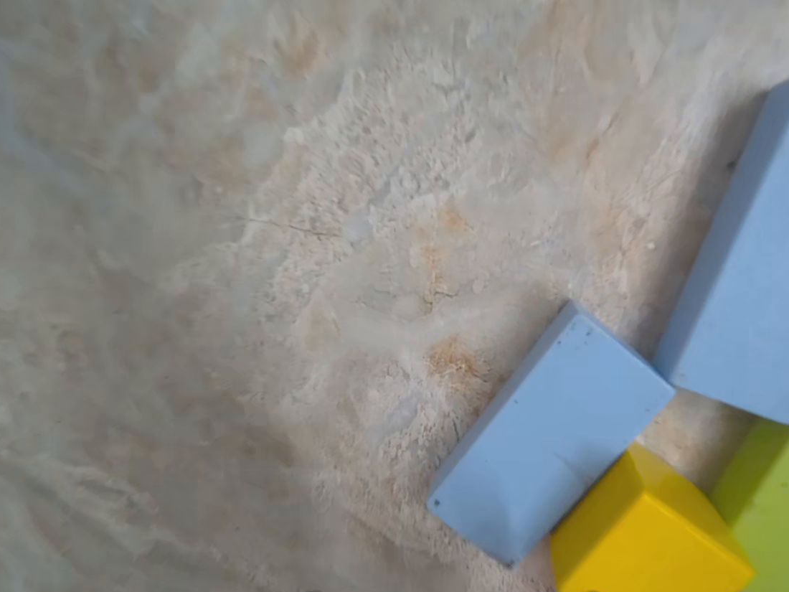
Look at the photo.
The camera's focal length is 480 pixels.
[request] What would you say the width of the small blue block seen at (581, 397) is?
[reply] 2.9 cm.
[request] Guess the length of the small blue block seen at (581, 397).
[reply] 5.8 cm.
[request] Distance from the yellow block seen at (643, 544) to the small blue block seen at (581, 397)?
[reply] 3.0 cm.
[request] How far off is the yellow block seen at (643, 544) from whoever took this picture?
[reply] 9.9 cm.
